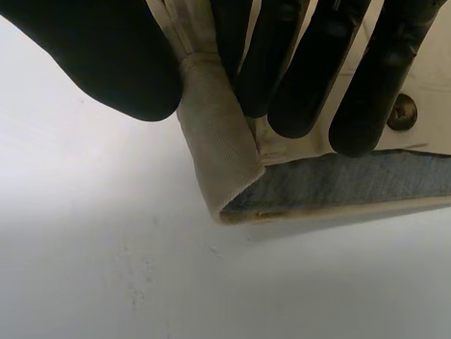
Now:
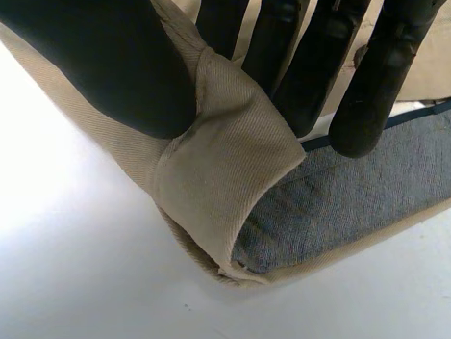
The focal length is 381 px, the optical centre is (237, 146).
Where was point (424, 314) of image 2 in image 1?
[449, 234]
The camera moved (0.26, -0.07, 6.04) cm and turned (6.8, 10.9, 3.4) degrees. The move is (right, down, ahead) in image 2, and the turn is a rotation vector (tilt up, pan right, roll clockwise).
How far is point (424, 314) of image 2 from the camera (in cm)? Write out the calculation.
Match in image 1: (449, 234)
Lens distortion: small
With the camera's turn undone = (449, 234) rotated by (-6.8, -10.9, -3.4) degrees = (373, 264)
Parallax in x = 373 - 424 = -51 px
Pixels from centre = 373 - 237 = 136 px
Depth = (focal length * move right - pixels from centre * move ahead) / parallax = (381 * 0.26 - 136 * 6.04) / (-51) = (99.06 - 821.44) / (-51) = -722.38 / (-51) = 14.2 cm
